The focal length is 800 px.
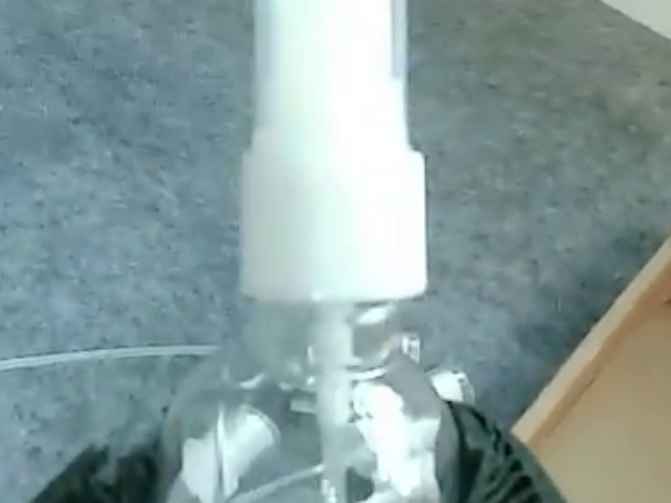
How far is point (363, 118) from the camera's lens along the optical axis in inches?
3.89

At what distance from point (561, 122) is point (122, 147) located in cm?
20.4

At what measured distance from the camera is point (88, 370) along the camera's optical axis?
0.270 meters

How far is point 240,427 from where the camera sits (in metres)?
0.101

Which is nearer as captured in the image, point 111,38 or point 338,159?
point 338,159

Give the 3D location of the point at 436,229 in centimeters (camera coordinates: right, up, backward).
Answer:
(4.2, 0.9, -33.1)

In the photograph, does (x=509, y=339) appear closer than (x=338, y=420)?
No

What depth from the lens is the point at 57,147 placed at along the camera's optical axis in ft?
1.119

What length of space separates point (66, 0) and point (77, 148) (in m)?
0.113

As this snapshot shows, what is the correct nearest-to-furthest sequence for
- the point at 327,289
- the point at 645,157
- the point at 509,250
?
the point at 327,289, the point at 509,250, the point at 645,157

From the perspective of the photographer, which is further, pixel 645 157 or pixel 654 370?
pixel 645 157

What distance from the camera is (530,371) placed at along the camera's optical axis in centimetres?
28.8

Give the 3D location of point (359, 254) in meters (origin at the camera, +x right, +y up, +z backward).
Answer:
(0.003, 0.000, -0.096)

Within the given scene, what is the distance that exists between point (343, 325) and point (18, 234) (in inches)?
9.50

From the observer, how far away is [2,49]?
1.251 ft

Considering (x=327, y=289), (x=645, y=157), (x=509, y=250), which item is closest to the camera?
(x=327, y=289)

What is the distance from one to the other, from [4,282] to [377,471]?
0.229 m

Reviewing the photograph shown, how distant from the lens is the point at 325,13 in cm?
10.3

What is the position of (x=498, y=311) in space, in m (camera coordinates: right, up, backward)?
(0.062, -0.023, -0.305)

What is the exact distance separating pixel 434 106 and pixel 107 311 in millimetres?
186

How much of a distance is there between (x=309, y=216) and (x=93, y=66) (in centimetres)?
31.3

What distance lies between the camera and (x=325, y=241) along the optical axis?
0.318 ft

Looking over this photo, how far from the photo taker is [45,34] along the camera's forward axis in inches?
15.44
